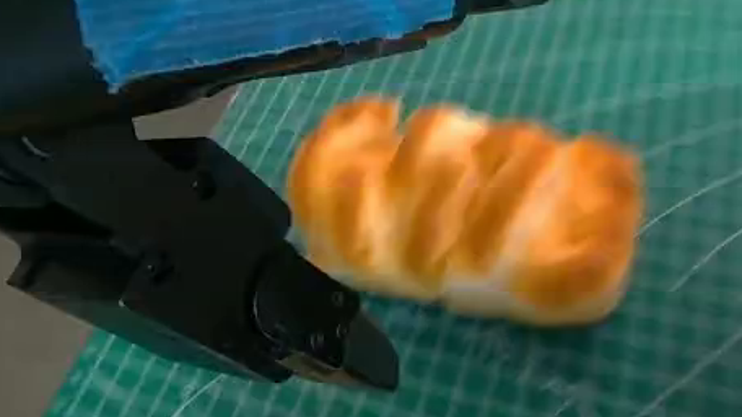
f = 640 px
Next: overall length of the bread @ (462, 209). 105 millimetres.
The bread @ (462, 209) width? 59 millimetres.
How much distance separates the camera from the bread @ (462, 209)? 179 millimetres.
